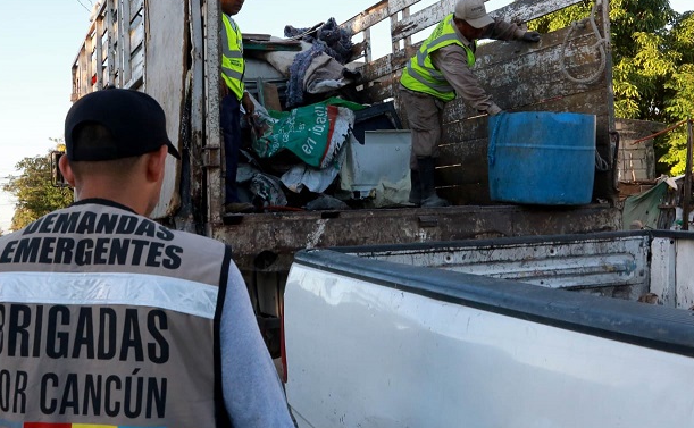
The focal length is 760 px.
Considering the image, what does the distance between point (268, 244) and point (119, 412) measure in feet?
9.11

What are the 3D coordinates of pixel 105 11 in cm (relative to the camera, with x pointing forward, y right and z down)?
(816, -253, -212)

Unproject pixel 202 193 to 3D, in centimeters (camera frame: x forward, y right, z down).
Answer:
(413, -77, -11)

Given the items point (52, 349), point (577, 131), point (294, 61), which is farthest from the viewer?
point (294, 61)

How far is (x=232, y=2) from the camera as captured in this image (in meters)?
5.49

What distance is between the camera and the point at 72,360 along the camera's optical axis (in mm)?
1269

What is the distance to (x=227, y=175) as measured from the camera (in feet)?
15.7

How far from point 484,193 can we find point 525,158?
0.77 metres

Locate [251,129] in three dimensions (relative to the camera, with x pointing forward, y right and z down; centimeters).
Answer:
(548, -68, -60)

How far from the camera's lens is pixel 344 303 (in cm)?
213

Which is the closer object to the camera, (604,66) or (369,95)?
(604,66)

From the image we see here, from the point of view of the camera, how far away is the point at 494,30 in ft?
17.3

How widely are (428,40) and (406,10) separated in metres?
1.25

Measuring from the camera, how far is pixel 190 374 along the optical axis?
129 centimetres

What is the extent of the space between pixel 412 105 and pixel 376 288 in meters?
3.81

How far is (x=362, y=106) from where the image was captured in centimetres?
620

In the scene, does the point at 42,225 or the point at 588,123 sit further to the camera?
the point at 588,123

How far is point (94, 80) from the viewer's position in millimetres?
9232

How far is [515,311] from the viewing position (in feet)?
4.84

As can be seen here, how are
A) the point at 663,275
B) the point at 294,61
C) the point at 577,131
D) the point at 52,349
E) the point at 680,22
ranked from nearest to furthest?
the point at 52,349 < the point at 663,275 < the point at 577,131 < the point at 294,61 < the point at 680,22

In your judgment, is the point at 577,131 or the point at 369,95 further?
the point at 369,95

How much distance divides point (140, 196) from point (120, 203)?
0.04m

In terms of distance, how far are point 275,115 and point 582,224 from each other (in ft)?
7.58
